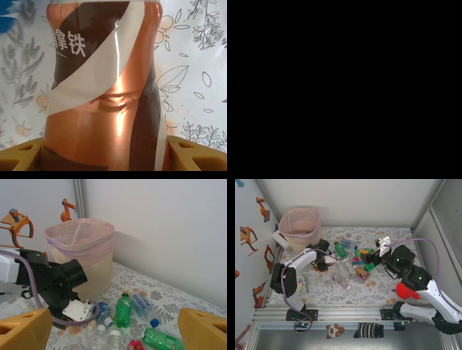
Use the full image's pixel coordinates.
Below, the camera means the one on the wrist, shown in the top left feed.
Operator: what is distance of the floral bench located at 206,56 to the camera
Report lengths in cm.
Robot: About 13.1cm.
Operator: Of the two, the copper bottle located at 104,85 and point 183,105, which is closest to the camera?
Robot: The copper bottle located at 104,85.
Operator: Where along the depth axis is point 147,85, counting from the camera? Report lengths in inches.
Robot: About 2.4in.
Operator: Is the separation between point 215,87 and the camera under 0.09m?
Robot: No.
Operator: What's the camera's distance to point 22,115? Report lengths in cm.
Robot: About 17.9cm.
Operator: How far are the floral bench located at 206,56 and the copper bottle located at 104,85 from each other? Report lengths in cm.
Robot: About 10.1cm.
